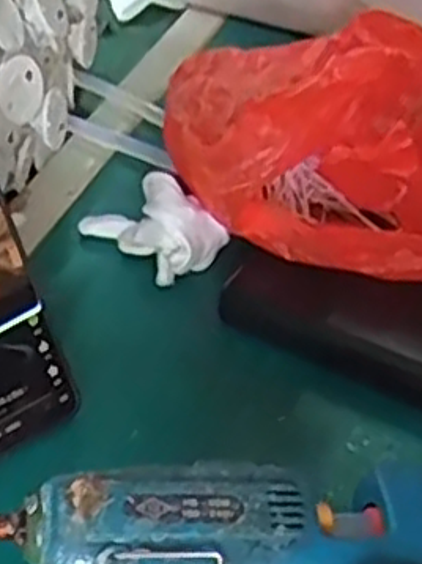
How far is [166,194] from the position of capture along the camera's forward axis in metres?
0.566

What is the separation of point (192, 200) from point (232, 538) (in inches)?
12.00

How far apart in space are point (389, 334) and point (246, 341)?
0.082 meters

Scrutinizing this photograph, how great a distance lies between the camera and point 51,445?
460 mm

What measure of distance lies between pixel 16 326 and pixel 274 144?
188mm

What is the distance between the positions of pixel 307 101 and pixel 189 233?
101 mm

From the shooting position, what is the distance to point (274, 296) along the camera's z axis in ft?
1.783

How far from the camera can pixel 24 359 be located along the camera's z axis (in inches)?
17.71

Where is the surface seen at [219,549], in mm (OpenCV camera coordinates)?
(3, 93, 308)

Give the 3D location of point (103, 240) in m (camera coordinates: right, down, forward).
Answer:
(-0.071, -0.026, 0.604)

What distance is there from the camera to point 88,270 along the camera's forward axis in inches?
23.53

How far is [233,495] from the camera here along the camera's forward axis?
0.318 metres

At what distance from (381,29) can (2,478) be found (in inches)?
15.15

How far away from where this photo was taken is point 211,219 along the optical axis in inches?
22.23

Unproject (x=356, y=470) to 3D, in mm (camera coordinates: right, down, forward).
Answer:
(76, 97, 463)

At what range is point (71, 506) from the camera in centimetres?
30.2

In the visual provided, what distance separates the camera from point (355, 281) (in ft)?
1.732

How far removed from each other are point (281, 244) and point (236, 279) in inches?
1.30
